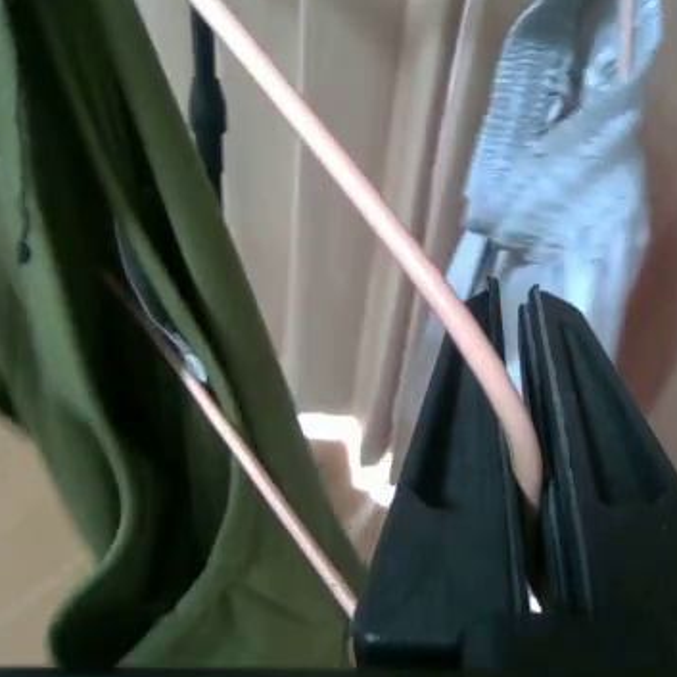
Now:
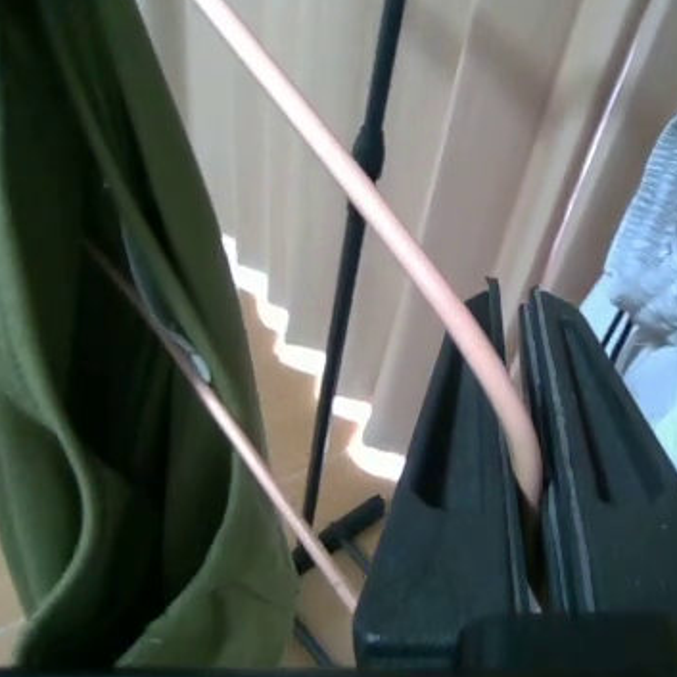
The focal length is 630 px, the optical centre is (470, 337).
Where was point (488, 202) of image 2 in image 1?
[358, 144]
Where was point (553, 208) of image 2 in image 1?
[425, 141]
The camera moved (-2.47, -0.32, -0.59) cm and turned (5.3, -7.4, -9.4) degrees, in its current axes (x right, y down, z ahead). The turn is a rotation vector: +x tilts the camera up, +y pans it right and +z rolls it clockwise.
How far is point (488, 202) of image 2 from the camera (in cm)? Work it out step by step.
Match in image 1: (358, 144)
Lens distortion: small
Without the rotation = (358, 144) rotated by (-5.3, 7.4, 9.4) degrees = (469, 199)
Disparity in x = 469 − 488 = -19 px
Pixels from centre = 469 − 470 = -1 px
Depth = (focal length × move right − pixels from centre × move ahead) / disparity = (630 × (-2.47) − (-1) × (-0.59)) / (-19) = (-1556.1 − 0.59) / (-19) = -1556.69 / (-19) = 81.9 cm
